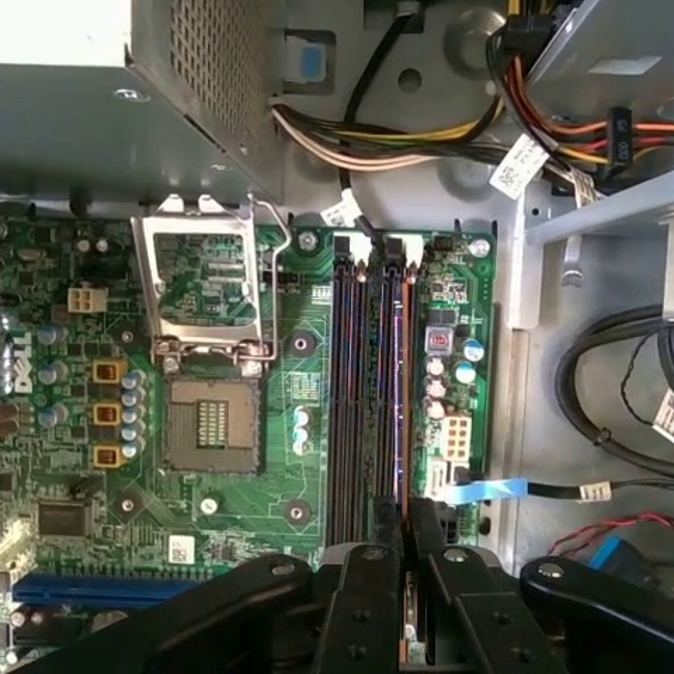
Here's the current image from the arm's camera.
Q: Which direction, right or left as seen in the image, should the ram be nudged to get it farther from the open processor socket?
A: right
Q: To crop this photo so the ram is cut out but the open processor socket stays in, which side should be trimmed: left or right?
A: right
